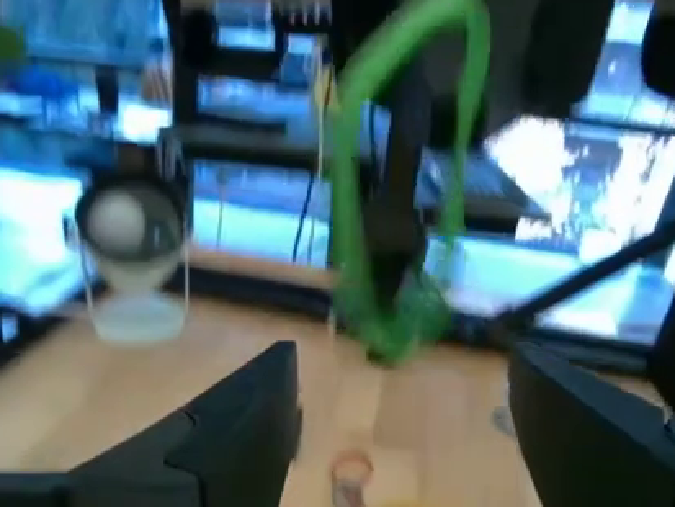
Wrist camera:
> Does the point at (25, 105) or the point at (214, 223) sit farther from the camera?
point at (214, 223)
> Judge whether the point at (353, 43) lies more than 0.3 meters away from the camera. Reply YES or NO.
NO
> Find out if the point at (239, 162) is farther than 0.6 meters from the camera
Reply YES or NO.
YES
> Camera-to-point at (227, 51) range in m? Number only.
0.178
